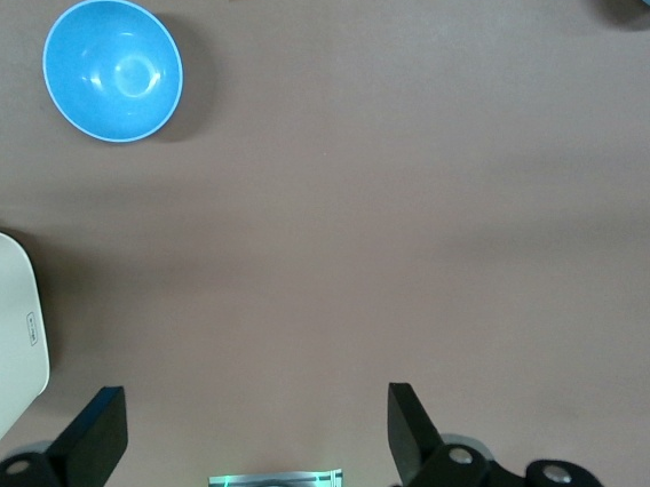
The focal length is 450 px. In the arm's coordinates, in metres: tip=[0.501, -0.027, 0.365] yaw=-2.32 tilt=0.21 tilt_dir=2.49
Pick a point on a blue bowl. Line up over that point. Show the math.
Blue bowl: at (112, 63)
Where the gripper would land: (271, 185)
Offset right in the image ≈ -0.166 m
Offset up in the image ≈ 0.139 m
Image right, in the arm's axes = (cos(yaw), sin(yaw)) = (cos(-2.32), sin(-2.32)) = (-0.681, -0.732)
Image up, in the arm's axes = (-sin(yaw), cos(yaw)) = (0.732, -0.681)
Move = offset right * image right + offset up * image up = -0.166 * (-0.681, -0.732) + 0.139 * (0.732, -0.681) = (0.215, 0.027) m
New position = tip + move = (0.501, -0.027) + (0.215, 0.027) = (0.716, 0.000) m
Length of the move = sqrt(0.215^2 + 0.027^2) = 0.217 m
Lined up to begin with (within 0.02 m)? 0.217 >= 0.02, so no
